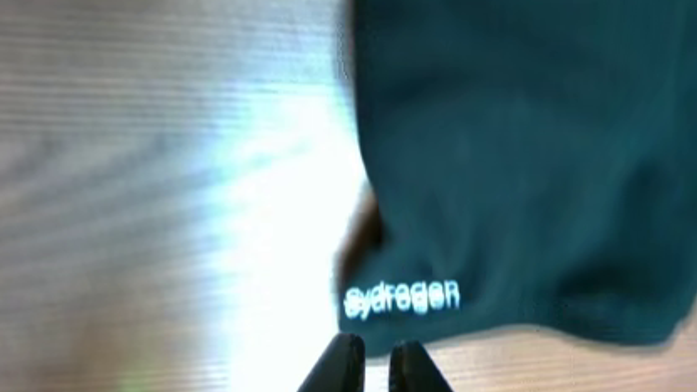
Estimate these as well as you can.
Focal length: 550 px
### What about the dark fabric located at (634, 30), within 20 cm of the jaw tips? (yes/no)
yes

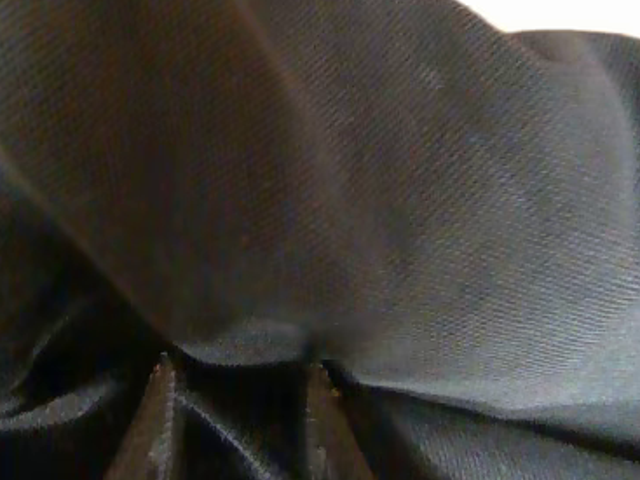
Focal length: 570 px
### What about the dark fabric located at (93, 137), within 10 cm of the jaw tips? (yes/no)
yes

